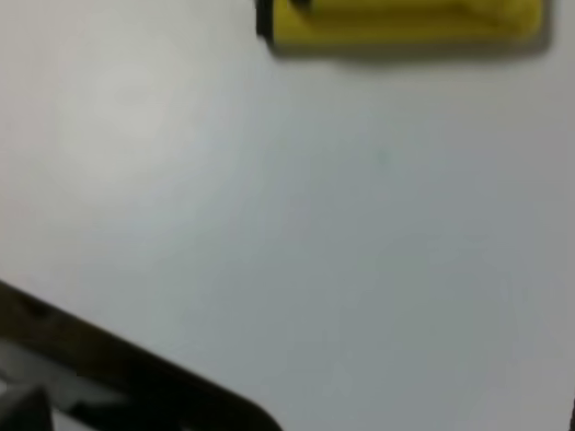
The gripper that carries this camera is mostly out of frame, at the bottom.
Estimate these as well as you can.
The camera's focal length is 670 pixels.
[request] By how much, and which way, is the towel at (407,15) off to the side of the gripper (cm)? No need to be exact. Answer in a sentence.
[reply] I'd say 7 cm right.
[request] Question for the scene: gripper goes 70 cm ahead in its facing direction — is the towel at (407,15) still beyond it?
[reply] No.
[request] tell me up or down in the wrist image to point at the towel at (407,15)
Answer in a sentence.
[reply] Move the hand up.
